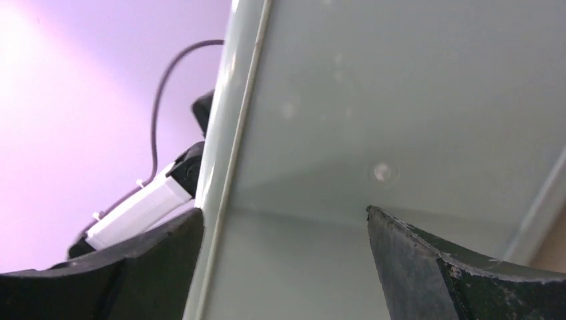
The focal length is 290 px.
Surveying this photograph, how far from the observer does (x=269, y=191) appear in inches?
5.82

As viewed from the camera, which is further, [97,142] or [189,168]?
[97,142]

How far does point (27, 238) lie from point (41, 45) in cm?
51.0

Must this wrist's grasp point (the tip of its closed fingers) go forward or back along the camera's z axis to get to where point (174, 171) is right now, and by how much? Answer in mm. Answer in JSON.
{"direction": "forward", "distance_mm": 280}

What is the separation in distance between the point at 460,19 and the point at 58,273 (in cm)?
16.5

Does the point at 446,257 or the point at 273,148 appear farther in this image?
the point at 273,148

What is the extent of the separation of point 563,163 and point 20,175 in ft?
3.277

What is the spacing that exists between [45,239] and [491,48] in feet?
3.382

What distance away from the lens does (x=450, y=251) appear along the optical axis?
83 millimetres

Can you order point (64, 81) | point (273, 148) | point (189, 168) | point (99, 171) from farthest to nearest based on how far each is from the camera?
point (99, 171) > point (64, 81) > point (189, 168) > point (273, 148)

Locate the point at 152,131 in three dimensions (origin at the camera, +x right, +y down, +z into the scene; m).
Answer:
(-0.341, -0.076, 0.748)

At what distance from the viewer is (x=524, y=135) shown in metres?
0.137

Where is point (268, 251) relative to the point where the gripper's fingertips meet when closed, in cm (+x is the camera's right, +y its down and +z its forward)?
(-0.7, 2.4, 1.0)

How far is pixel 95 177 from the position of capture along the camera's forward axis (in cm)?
75.8

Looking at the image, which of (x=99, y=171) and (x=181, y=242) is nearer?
(x=181, y=242)

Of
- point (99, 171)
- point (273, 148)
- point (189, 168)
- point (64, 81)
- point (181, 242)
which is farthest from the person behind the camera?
point (99, 171)

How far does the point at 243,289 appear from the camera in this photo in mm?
166

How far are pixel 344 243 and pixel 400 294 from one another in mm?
54

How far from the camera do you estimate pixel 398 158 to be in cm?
14.2

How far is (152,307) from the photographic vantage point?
0.295 ft

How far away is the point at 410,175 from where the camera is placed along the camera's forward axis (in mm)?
144

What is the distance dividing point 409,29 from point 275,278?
0.144m

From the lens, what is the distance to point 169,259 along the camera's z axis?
102mm

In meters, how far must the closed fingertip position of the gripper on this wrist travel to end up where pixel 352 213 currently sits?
0.038

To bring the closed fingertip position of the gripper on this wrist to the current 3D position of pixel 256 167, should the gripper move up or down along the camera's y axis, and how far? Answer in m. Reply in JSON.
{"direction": "up", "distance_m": 0.023}

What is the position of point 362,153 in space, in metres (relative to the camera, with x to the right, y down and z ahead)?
(0.038, -0.004, 0.142)

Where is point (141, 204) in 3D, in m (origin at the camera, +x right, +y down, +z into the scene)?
(-0.220, 0.068, 0.442)
